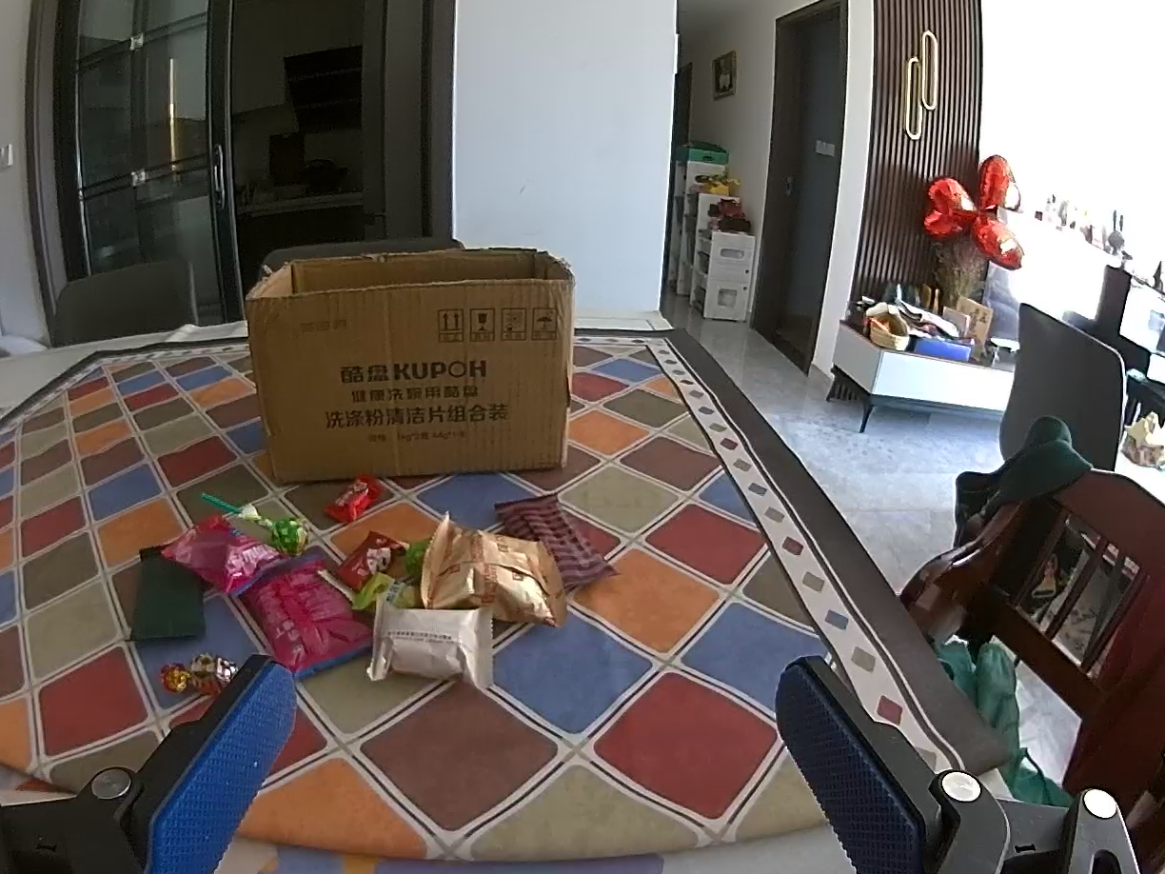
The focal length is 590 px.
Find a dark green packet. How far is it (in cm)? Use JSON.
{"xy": [167, 605], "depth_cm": 29.9}
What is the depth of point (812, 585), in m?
0.344
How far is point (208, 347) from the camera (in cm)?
75.8
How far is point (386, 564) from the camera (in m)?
0.339
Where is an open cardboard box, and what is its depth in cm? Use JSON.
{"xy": [414, 376], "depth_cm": 39.8}
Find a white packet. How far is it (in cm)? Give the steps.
Position in the image: (432, 642)
Edge pixels: (373, 639), (492, 651)
Span in pixels = √((492 − 373)² + (651 − 639)²) = 120 px
Physical span ≈ 5.8 cm
Depth = focal length × physical span ÷ span in pixels = 590 × 5.8 ÷ 120 = 28.5 cm
